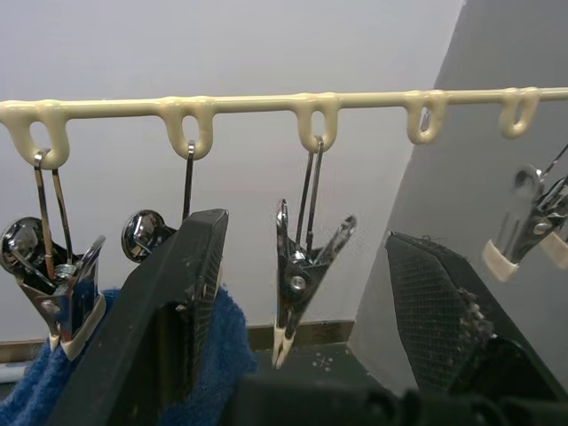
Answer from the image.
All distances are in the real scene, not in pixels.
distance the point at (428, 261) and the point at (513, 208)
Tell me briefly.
Around 12.4 centimeters.

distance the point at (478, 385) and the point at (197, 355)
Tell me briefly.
Around 5.5 centimeters.

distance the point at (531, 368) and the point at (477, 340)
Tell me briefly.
Around 0.9 centimeters.

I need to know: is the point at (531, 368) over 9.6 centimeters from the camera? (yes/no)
no

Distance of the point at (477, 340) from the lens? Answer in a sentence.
That's 6.5 centimeters.

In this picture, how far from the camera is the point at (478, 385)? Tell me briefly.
Roughly 6.7 centimeters.

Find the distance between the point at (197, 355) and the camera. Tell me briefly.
Depth: 7.0 centimeters.

